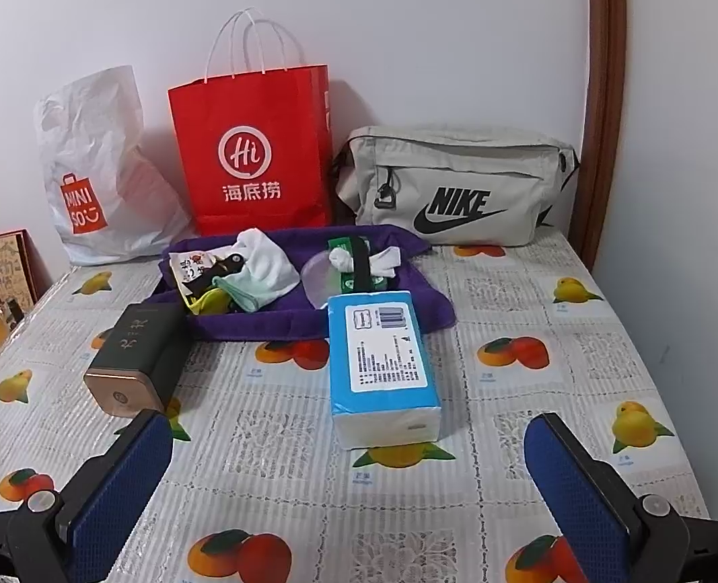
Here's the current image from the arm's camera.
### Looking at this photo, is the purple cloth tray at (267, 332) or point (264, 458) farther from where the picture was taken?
purple cloth tray at (267, 332)

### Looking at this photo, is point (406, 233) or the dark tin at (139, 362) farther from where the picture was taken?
point (406, 233)

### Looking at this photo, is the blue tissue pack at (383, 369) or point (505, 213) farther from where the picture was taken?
point (505, 213)

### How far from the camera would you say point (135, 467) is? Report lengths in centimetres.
8.2

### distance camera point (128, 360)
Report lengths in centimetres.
35.8

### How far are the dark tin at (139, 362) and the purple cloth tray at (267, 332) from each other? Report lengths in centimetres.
15.2

